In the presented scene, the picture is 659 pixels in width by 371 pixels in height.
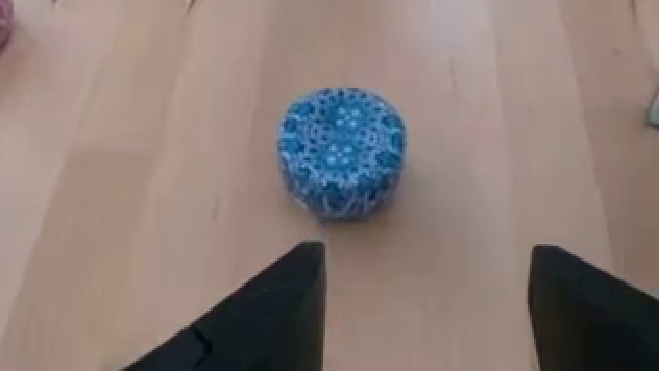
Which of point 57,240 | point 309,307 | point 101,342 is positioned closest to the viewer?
point 309,307

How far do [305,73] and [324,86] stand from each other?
0.58 inches

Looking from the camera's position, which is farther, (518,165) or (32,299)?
(518,165)

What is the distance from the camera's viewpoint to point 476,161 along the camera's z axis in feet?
1.176

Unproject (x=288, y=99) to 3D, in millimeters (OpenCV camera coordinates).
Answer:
(-22, -49, 384)

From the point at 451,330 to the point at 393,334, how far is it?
0.026 metres

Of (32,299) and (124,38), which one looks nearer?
(32,299)

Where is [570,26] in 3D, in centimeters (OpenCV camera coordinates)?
(15.4, -10.2, 41.8)

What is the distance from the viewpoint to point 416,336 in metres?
0.303

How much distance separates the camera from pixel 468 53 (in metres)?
0.405

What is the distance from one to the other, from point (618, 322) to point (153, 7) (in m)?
0.403

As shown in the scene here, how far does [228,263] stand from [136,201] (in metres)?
0.061

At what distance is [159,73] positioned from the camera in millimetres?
396

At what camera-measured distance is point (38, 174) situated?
0.356 metres

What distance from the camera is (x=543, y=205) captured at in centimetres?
34.1

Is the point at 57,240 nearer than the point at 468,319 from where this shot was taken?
No

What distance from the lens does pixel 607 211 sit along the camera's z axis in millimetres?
339

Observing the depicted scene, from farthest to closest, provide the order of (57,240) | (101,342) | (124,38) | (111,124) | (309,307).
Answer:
(124,38), (111,124), (57,240), (101,342), (309,307)

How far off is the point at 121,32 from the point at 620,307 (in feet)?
1.274

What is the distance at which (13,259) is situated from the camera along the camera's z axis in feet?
1.078

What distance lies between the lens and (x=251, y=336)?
75 mm

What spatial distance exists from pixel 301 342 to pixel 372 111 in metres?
0.249

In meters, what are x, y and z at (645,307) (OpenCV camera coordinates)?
(0.038, 0.015, 0.080)
